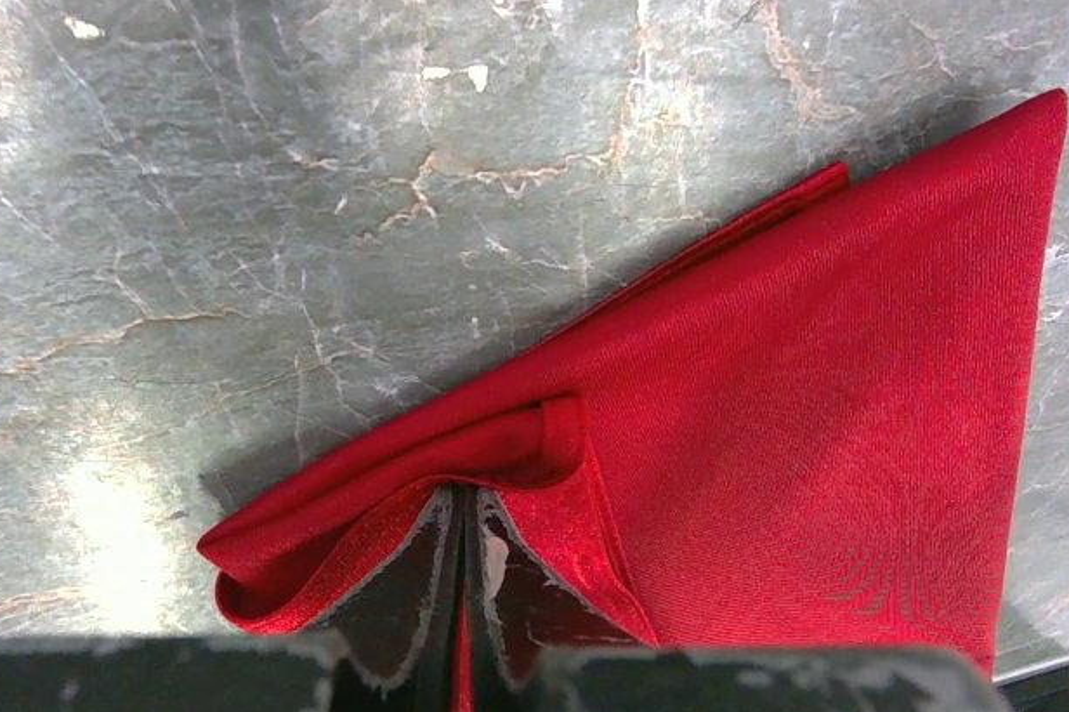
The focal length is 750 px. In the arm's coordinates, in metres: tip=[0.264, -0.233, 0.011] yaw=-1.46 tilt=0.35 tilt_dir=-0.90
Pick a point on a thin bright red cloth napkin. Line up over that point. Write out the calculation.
Thin bright red cloth napkin: pixel (743, 447)
Going straight down, the gripper lands at: (456, 483)
Gap right in the image: about 0.068 m
Gap up in the image: about -0.009 m (measured in the arm's xy plane; from this camera angle, the point appears above the landing spot)
Image right, in the arm's axes = (cos(yaw), sin(yaw)) = (cos(-1.46), sin(-1.46)) = (0.111, -0.994)
Image up, in the arm's axes = (-sin(yaw), cos(yaw)) = (0.994, 0.111)
Move = gap right * image right + gap up * image up = 0.068 * (0.111, -0.994) + (-0.009) * (0.994, 0.111) = (-0.001, -0.069) m
New position = tip + move = (0.264, -0.233) + (-0.001, -0.069) = (0.263, -0.302) m
Length of the move = sqrt((-0.001)^2 + (-0.069)^2) = 0.069 m
Lined up already (within 0.02 m)? 0.069 >= 0.02, so no
